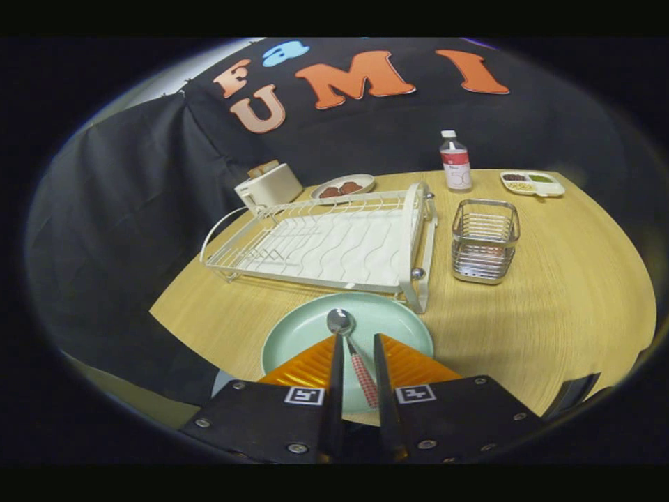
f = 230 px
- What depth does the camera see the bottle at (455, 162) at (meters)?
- It's 0.387 m away.
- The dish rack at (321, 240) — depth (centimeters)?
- It's roughly 47.2 cm from the lens.
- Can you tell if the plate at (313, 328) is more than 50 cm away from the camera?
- No
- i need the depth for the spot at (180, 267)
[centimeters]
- The spot at (180, 267) sits about 96.5 cm away.
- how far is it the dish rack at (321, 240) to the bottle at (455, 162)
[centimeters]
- Somewhere around 34.0 cm.
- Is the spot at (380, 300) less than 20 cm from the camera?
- No
